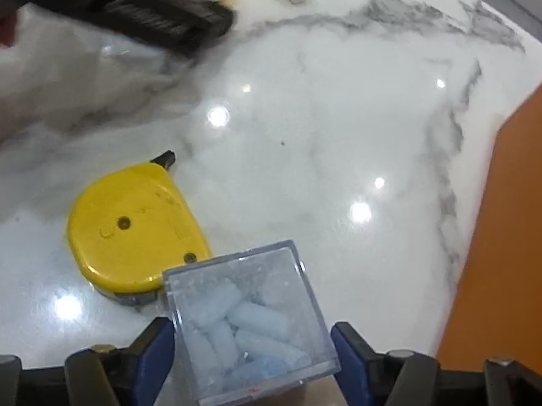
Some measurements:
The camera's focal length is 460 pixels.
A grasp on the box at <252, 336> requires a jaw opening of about 1.7 inches.
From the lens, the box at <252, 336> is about 5.1 inches away.
